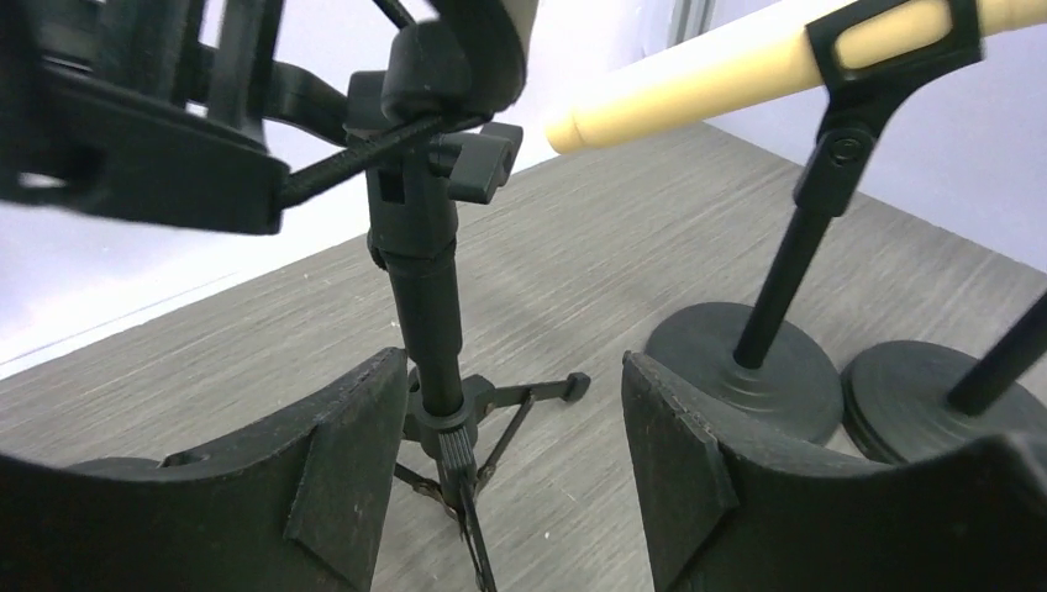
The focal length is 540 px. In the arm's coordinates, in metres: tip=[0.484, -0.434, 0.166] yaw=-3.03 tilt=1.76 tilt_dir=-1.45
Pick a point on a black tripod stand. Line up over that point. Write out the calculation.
Black tripod stand: at (426, 284)
Spot straight below the gripper: (514, 363)
Offset right in the picture ~ -0.025 m
Offset up in the picture ~ 0.012 m
Picture right, in the arm's axes = (cos(yaw), sin(yaw)) = (cos(-3.03), sin(-3.03)) = (-0.994, -0.111)
Picture up, in the arm's axes = (-sin(yaw), cos(yaw)) = (0.111, -0.994)
Move = offset right * picture right + offset up * picture up = -0.025 * (-0.994, -0.111) + 0.012 * (0.111, -0.994) = (0.026, -0.009) m
Goal = tip + move = (0.484, -0.434) + (0.026, -0.009) = (0.510, -0.443) m
Distance to move = sqrt(0.026**2 + (-0.009)**2) = 0.028 m
Lined up before the move (within 0.02 m)? 0.028 >= 0.02, so no
